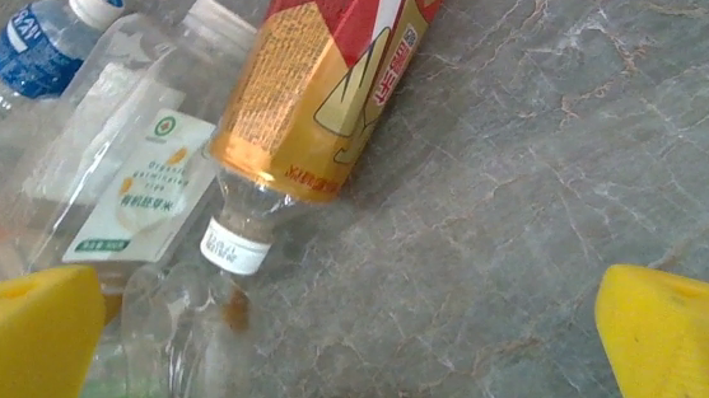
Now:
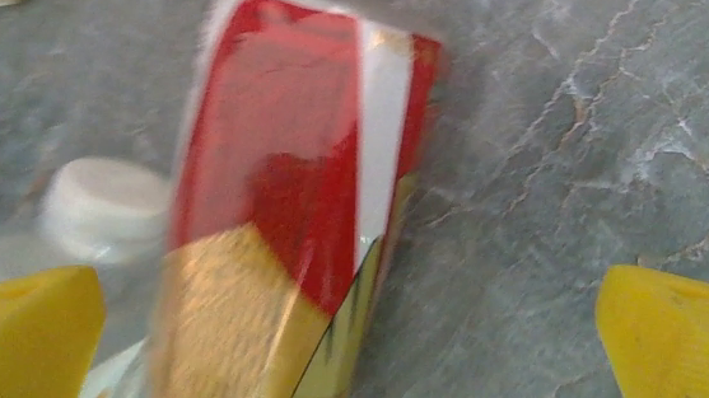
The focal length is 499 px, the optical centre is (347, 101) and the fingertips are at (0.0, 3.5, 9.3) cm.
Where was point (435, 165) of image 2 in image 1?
[439, 40]
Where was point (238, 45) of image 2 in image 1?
out of view
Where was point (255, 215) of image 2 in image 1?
out of view
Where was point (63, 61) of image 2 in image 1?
out of view
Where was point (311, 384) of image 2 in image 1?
[328, 114]
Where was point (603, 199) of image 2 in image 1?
[545, 59]
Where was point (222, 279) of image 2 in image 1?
[291, 32]
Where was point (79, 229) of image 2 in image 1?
[207, 22]
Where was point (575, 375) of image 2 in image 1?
[510, 178]
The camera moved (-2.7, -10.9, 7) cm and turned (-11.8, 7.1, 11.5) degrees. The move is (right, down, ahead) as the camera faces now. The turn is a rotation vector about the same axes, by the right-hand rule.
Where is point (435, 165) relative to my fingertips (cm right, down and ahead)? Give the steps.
Same point in image 1: (439, 40)
Lens distortion: small
With the camera's turn undone = (439, 40) rotated by (11.8, -7.1, -11.5) degrees = (354, -78)
Shift in y = -78 − 165 = -243 px
Pixels from centre = -78 − 101 = -179 px
Depth = (focal length × move down − pixels from centre × move ahead) / shift = (499 × (-10.9) − (-179) × 7) / (-243) = (-5439.1 − (-1253)) / (-243) = -4186.1 / (-243) = 17.2 cm
Right of the camera = (x − centre x) × depth / focal length = (435 − 347) × 17.2 / 499 = 3.0 cm
Down from the camera = (y − centre y) × depth / focal length = (165 − 101) × 17.2 / 499 = 2.2 cm
Offset = (right, down, depth) − fingertips = (3.0, 2.2, 17.2) − (0.0, 3.5, 9.3) = (3.0, -1.3, 7.9) cm
Between the fingers? no
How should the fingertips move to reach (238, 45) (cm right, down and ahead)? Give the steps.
Same point in image 1: out of view, so can't triangulate
Depth by eye ≈ 12.3 cm
Right of the camera = (x − centre x) × depth / focal length = (238 − 347) × 12.3 / 499 = -2.7 cm
Down from the camera = (y − centre y) × depth / focal length = (45 − 101) × 12.3 / 499 = -1.4 cm
Offset = (right, down, depth) − fingertips = (-2.7, -1.4, 12.3) − (0.0, 3.5, 9.3) = (-2.7, -4.9, 3.0) cm
Between the fingers? no
